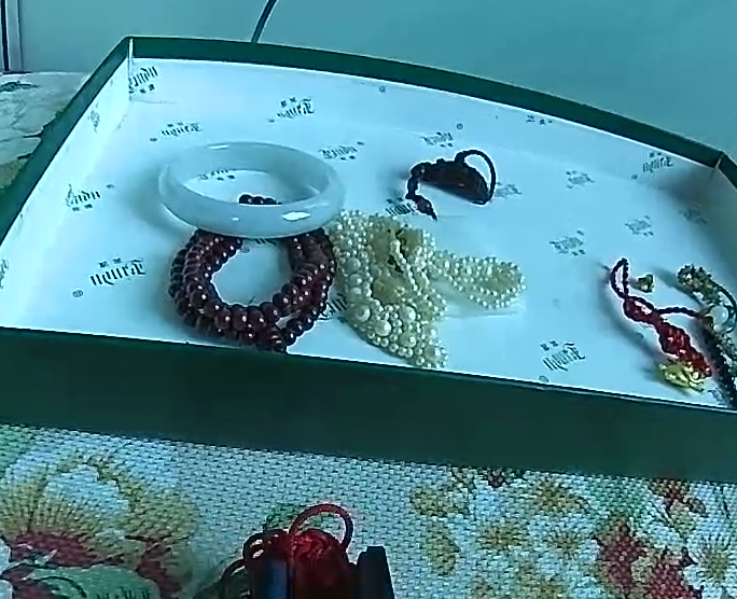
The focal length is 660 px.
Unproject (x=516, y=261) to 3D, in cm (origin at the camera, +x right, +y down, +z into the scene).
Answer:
(5.9, -1.6, 25.8)

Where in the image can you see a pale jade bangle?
(252, 192)

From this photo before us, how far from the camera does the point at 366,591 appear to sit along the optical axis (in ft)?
0.33

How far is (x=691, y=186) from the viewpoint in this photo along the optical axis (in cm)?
35.3

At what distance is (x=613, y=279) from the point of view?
26.3cm

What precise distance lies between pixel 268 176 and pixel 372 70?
0.09m

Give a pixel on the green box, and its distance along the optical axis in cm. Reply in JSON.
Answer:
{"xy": [425, 434], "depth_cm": 16.3}

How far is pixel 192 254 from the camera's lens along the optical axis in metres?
0.21

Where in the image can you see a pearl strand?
(414,300)

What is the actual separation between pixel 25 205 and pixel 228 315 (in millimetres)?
74

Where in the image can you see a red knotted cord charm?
(311, 553)

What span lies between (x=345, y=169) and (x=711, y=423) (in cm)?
18.3

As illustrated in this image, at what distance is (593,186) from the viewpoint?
333mm

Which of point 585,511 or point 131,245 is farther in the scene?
point 131,245

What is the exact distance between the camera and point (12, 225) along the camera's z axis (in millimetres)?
175

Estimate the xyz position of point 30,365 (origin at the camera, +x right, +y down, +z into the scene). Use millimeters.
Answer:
(-78, 13, 138)

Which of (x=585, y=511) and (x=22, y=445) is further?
(x=585, y=511)

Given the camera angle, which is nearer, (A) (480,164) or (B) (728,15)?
(A) (480,164)

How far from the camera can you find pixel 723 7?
347mm

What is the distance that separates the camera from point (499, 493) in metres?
0.17

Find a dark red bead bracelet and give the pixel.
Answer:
(247, 294)

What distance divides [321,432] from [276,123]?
0.634 feet
